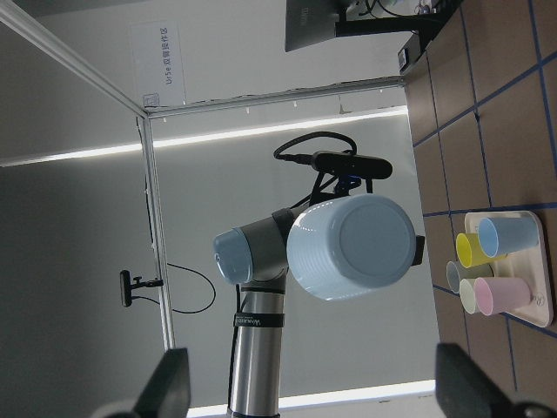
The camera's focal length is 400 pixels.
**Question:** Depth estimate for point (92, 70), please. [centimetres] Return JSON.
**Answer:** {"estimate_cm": 102.3}

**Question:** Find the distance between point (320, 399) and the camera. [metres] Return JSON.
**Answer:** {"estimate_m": 2.440}

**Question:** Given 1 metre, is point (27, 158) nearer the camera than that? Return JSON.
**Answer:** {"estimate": false}

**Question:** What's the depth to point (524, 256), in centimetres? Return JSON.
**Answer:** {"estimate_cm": 80.2}

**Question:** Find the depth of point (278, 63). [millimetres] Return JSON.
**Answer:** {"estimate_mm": 2664}

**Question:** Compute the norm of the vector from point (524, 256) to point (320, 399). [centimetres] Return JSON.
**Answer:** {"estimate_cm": 196.3}

